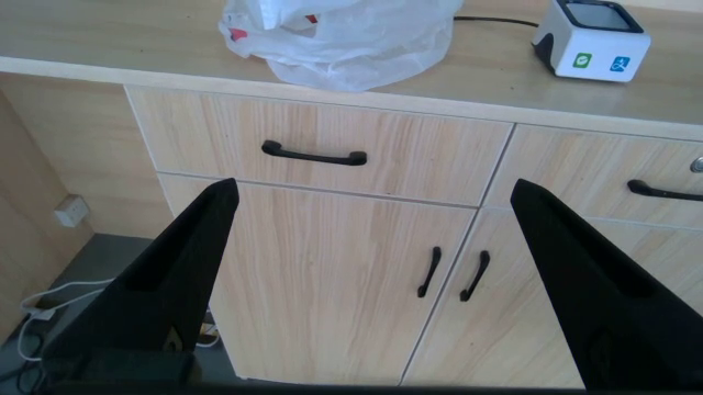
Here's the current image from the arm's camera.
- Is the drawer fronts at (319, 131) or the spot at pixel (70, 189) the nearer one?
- The drawer fronts at (319, 131)
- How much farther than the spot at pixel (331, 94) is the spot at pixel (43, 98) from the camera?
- 0.600 meters
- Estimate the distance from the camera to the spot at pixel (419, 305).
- 0.684 meters
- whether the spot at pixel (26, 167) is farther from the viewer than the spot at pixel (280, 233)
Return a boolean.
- True
